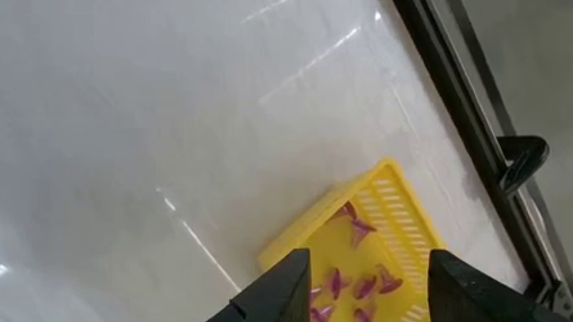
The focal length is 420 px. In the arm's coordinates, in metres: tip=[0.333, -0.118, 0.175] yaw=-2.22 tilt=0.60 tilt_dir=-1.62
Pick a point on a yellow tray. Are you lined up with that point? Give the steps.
Yellow tray: pixel (374, 289)
Going straight down, the gripper lands at: (215, 222)
Error right in the picture: about 0.125 m
Error up in the picture: about -0.058 m
Picture right, in the arm's axes = (cos(yaw), sin(yaw)) = (cos(-2.22), sin(-2.22)) = (-0.605, -0.797)
Picture up, in the arm's axes = (-sin(yaw), cos(yaw)) = (0.797, -0.605)
Move = error right * picture right + error up * picture up = 0.125 * (-0.605, -0.797) + (-0.058) * (0.797, -0.605) = (-0.122, -0.065) m
New position = tip + move = (0.333, -0.118) + (-0.122, -0.065) = (0.211, -0.183) m
Length of the move = sqrt((-0.122)^2 + (-0.065)^2) = 0.138 m
Lined up (within 0.02 m)? 0.138 >= 0.02, so no
